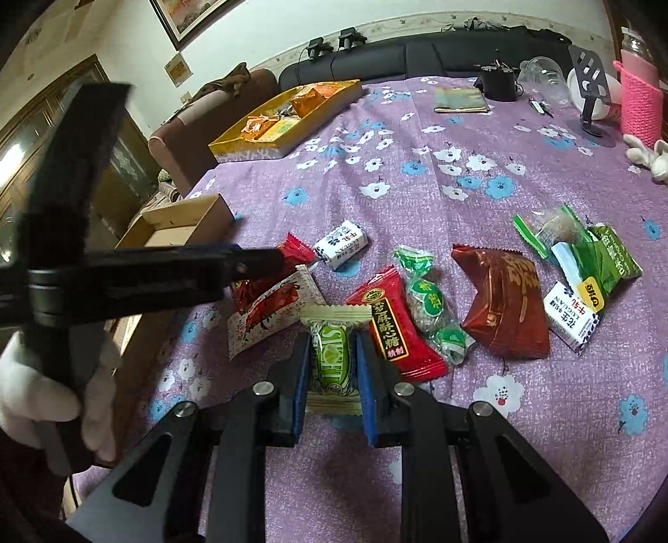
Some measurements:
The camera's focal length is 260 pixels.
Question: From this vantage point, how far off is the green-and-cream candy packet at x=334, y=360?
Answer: about 10.7 centimeters

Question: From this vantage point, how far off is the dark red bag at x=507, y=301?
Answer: about 9.3 centimeters

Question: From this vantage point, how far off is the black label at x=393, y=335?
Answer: about 11.6 centimeters

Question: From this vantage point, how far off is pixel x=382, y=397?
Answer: about 7.3 centimeters

